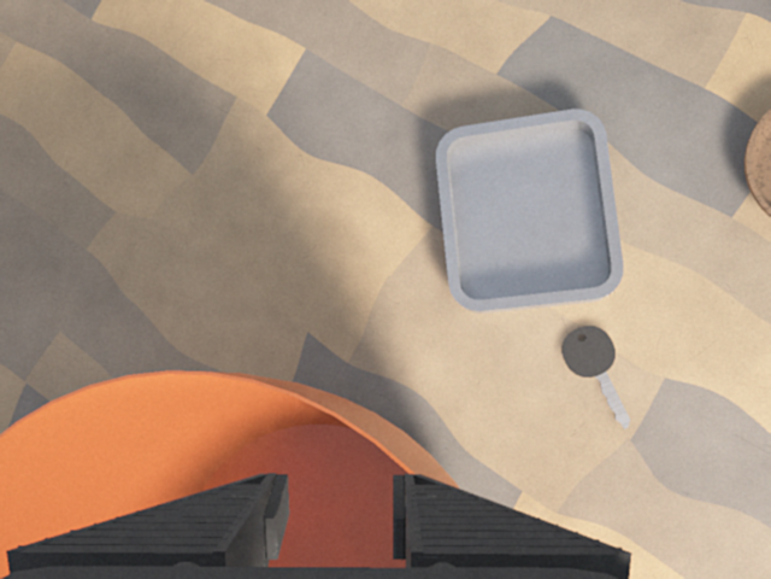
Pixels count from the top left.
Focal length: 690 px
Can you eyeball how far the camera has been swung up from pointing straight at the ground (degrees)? 13°
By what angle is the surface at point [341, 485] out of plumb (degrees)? 90°
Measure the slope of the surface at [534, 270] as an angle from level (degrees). 0°
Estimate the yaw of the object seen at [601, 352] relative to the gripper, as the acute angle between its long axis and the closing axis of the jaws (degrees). 75°
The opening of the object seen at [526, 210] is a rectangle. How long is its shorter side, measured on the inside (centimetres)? 7.2 cm
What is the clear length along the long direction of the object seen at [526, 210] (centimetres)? 8.2 cm
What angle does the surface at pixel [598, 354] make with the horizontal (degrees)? 0°
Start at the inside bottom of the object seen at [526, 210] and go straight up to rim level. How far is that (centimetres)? 1.3 cm
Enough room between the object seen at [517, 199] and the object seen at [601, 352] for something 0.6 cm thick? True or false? true
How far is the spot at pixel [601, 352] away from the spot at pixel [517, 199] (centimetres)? 8.6 cm
